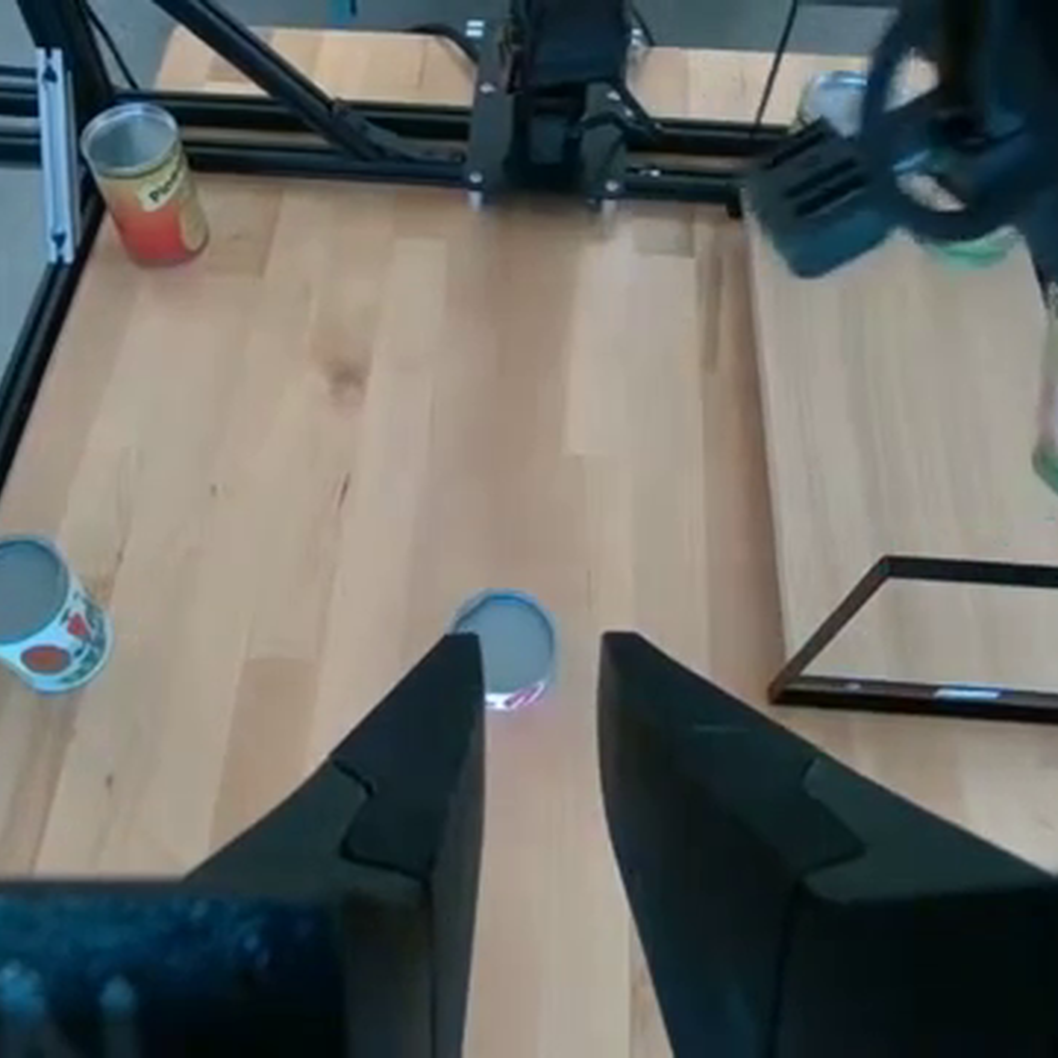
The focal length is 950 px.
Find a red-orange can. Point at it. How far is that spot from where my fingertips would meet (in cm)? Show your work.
Where the fingertips would meet: pixel (534, 684), depth ≈ 10.9 cm
Red-orange can: pixel (133, 136), depth ≈ 67.4 cm
Forward = object depth - fingertip depth = 67.4 - 10.9 = 56.5 cm
Right of the fingertips ≈ -23.0 cm
Down from the fingertips ≈ -29.3 cm
Straight-line distance = sqrt(forward^2 + right^2 + down^2) = sqrt(56.5^2 + (-23.0)^2 + (-29.3)^2) = 67.7 cm
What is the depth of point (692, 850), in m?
0.078
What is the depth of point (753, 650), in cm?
58.1
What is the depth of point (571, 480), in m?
0.644
